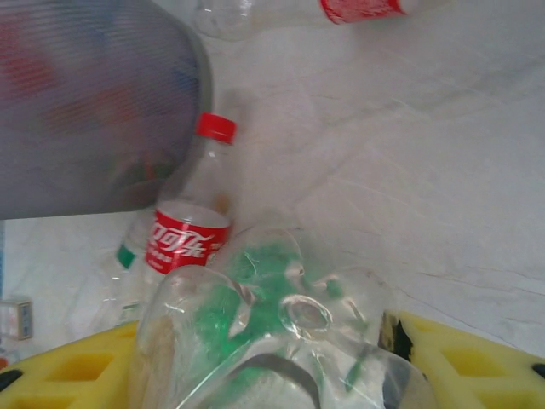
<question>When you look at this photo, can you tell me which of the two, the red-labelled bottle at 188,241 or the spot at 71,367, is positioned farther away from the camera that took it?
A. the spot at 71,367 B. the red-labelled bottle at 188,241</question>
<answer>B. the red-labelled bottle at 188,241</answer>
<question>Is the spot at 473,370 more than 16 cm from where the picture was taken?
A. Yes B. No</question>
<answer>B. No</answer>
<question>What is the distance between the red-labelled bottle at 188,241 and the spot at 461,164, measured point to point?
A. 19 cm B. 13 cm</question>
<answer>A. 19 cm</answer>
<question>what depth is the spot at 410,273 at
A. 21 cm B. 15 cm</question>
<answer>A. 21 cm</answer>
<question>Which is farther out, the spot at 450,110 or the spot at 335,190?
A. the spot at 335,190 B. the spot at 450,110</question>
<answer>A. the spot at 335,190</answer>
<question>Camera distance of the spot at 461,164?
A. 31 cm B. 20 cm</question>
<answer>B. 20 cm</answer>
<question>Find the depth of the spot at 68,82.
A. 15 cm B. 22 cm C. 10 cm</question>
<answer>B. 22 cm</answer>
